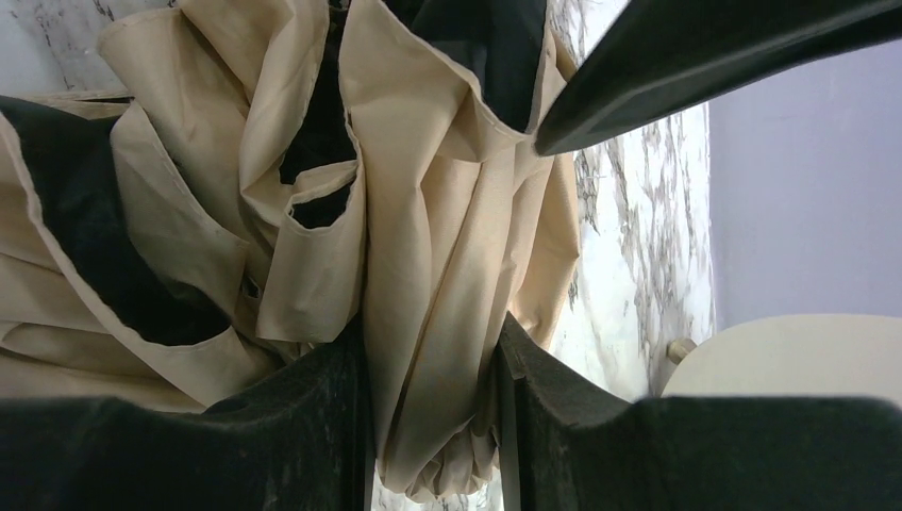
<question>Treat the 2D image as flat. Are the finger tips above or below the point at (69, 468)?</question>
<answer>Above.</answer>
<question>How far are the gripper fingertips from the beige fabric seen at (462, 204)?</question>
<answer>Approximately 6cm.</answer>
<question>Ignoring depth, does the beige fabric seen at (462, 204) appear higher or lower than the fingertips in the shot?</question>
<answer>Higher.</answer>
